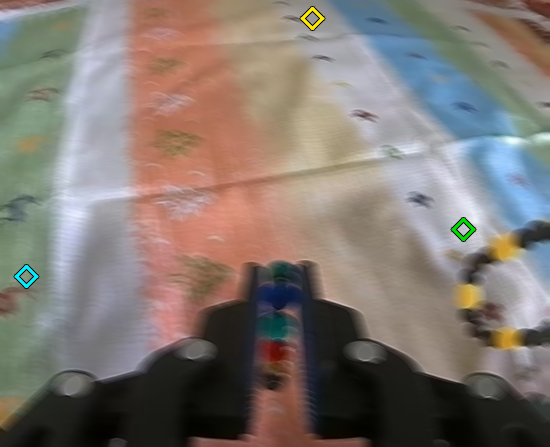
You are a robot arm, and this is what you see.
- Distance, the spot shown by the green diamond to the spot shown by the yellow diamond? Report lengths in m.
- Approx. 0.392 m
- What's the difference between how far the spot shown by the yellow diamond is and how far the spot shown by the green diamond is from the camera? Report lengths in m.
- Approx. 0.214 m
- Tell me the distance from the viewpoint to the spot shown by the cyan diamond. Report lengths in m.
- Approx. 0.242 m
